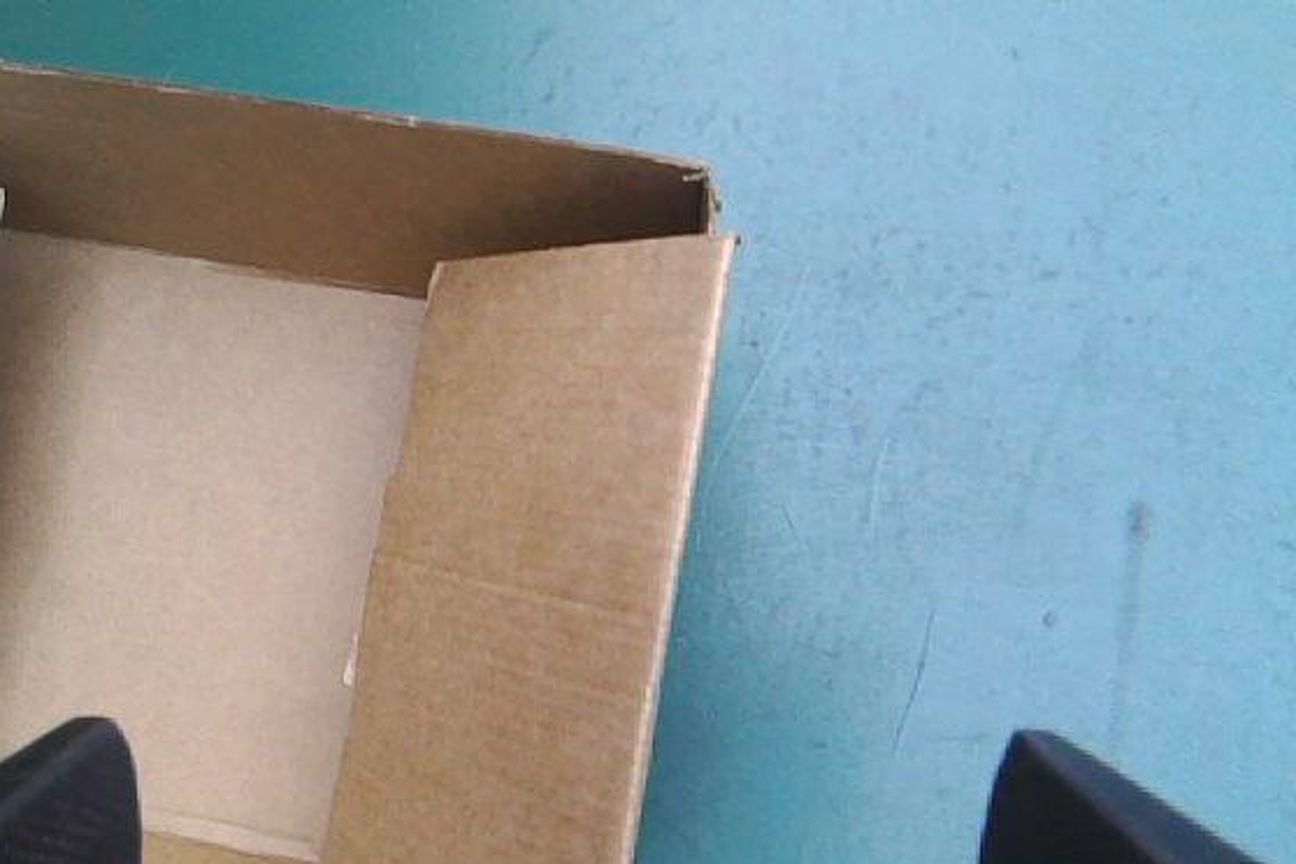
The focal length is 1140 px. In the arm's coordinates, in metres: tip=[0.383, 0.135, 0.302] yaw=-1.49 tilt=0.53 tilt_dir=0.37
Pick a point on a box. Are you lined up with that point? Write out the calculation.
Box: at (180, 514)
Where the gripper would land: (639, 748)
Offset right in the image ≈ -0.153 m
Offset up in the image ≈ 0.061 m
Image right, in the arm's axes = (cos(yaw), sin(yaw)) = (cos(-1.49), sin(-1.49)) = (0.081, -0.997)
Image up, in the arm's axes = (-sin(yaw), cos(yaw)) = (0.997, 0.081)
Move = offset right * image right + offset up * image up = -0.153 * (0.081, -0.997) + 0.061 * (0.997, 0.081) = (0.048, 0.157) m
Target = tip + move = (0.383, 0.135) + (0.048, 0.157) = (0.431, 0.292) m
Length of the move = sqrt(0.048^2 + 0.157^2) = 0.164 m
Lined up (within 0.02 m)? 0.164 >= 0.02, so no
